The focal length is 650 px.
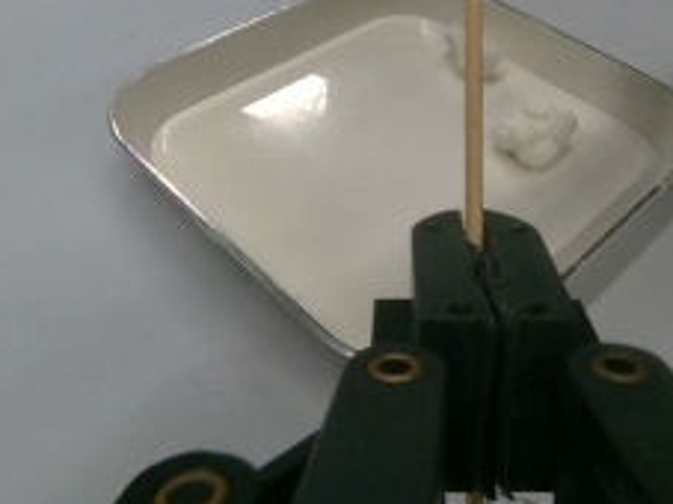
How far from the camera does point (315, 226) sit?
0.195 m

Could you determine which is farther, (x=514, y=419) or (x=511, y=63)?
(x=511, y=63)

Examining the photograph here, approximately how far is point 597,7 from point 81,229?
0.234 metres

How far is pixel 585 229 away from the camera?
0.190m

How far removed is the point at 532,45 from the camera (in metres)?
0.238

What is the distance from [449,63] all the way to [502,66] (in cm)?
2.1

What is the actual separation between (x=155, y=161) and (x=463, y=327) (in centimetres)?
16.1

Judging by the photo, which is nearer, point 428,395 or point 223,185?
point 428,395

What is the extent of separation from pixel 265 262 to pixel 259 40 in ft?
0.319

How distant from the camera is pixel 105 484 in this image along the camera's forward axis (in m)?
0.150

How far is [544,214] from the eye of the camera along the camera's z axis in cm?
19.5

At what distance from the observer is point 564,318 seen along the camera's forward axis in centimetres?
7.6

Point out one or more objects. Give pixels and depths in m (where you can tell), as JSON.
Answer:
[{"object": "thin wooden stick", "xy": [472, 51]}, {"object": "white square tray", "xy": [220, 66], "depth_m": 0.234}]

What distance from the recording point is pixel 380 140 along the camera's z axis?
0.717ft

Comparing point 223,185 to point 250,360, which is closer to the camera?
point 250,360

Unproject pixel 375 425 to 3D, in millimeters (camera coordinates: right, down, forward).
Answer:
(4, 17, 63)

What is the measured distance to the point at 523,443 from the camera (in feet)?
0.257

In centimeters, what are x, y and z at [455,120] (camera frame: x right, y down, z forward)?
(4.2, -4.7, 22.5)
